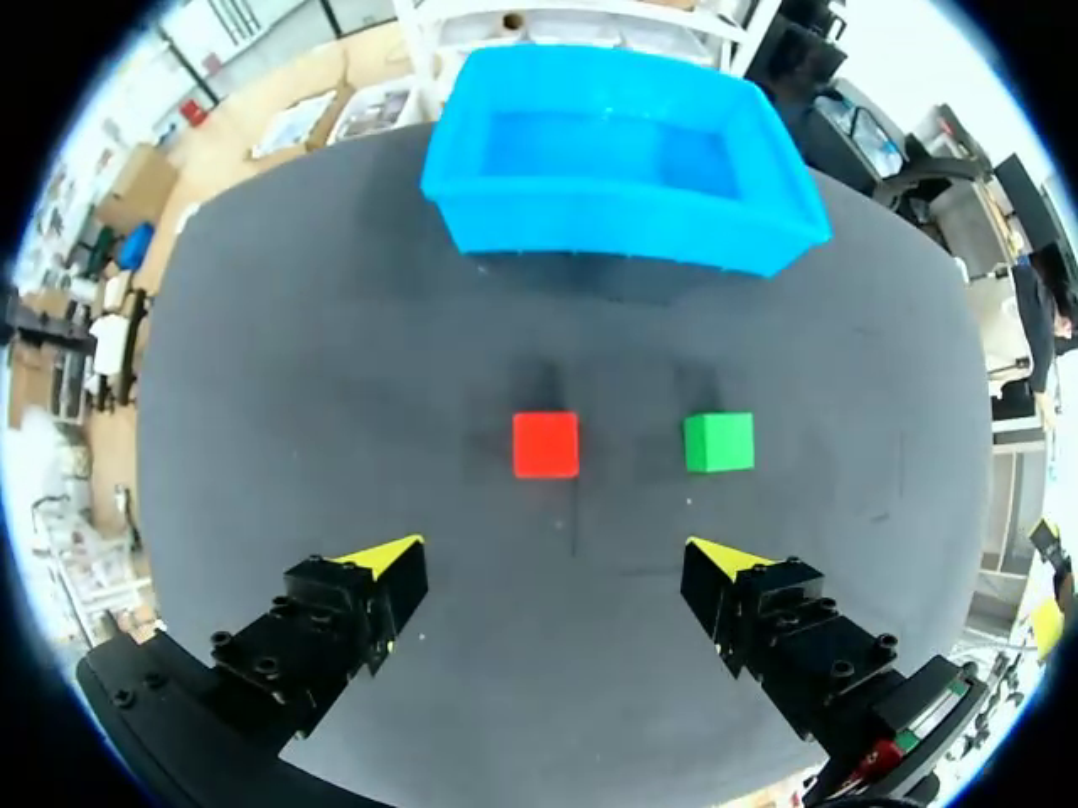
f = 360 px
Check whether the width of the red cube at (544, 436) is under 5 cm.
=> Yes.
